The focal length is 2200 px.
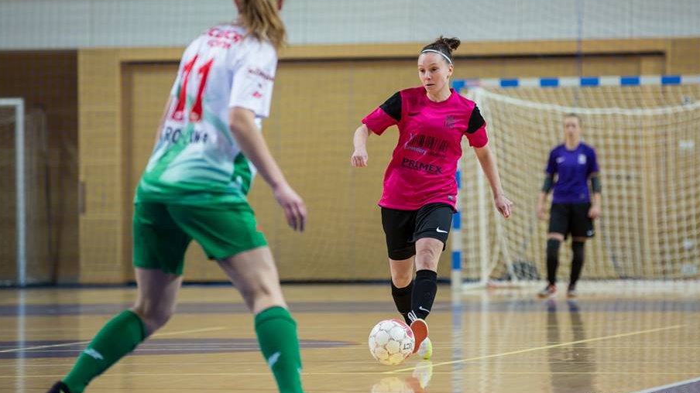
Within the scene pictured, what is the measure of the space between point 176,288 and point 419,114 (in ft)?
18.2

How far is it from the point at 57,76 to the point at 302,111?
4730 mm

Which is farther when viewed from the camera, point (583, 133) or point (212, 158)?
point (583, 133)

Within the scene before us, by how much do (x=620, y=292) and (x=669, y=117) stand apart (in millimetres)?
5770

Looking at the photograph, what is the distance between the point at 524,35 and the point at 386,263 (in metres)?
4.35

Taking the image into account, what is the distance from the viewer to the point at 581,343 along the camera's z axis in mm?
14543

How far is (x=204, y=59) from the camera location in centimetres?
806

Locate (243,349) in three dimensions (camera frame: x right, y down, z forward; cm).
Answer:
(-71, 102, 1474)

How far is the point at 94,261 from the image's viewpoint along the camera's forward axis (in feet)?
120

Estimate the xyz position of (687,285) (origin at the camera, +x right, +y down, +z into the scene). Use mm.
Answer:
(4836, 1269, 31488)

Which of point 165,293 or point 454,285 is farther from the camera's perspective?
point 454,285

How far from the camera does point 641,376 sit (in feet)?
35.3

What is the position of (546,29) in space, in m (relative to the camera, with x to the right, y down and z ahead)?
(3.09, -2.64, 34.68)

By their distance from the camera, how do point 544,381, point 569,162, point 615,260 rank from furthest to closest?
point 615,260, point 569,162, point 544,381

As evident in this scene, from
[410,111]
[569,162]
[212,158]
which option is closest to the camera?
[212,158]

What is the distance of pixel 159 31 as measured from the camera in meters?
36.5

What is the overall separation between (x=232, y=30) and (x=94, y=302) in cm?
1942

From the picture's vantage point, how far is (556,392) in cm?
962

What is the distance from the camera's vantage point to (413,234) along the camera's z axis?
44.7 feet

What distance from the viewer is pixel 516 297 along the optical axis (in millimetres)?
26838

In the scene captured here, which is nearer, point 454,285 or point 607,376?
point 607,376

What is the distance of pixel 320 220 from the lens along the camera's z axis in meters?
36.2

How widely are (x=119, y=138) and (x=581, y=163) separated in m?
11.7
